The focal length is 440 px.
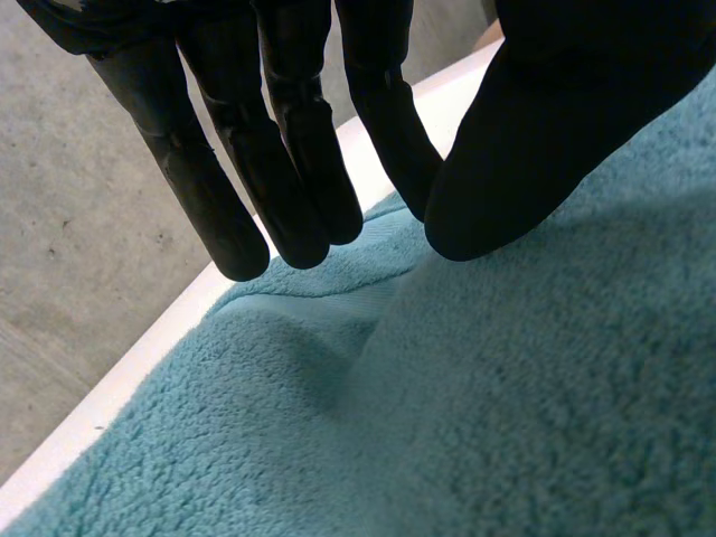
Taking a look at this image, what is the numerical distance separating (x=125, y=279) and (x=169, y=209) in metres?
0.120

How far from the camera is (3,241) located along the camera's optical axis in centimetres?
50.7

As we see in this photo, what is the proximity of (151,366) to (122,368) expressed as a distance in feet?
0.239

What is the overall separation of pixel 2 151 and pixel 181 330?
0.978 feet

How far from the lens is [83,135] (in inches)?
22.71

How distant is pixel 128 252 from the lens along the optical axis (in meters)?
0.599

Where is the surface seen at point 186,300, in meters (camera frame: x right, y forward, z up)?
(-0.240, 0.609, -0.039)

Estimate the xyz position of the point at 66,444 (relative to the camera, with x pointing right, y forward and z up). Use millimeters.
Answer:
(-316, 470, -186)

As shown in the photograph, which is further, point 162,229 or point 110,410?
point 162,229

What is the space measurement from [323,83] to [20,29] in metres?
0.503

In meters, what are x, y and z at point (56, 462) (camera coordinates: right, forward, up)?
(-0.313, 0.450, -0.197)

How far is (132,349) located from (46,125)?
30.4 centimetres

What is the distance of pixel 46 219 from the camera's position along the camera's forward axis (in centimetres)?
53.8

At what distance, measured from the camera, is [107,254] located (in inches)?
22.90

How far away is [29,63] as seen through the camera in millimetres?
545

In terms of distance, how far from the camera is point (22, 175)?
0.527 meters

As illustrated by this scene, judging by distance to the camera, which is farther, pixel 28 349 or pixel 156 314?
pixel 156 314

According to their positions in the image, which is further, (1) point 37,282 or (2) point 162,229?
(2) point 162,229

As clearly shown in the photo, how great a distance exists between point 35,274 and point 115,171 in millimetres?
170

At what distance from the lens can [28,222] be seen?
0.525 metres

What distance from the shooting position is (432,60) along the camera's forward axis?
1.168 m
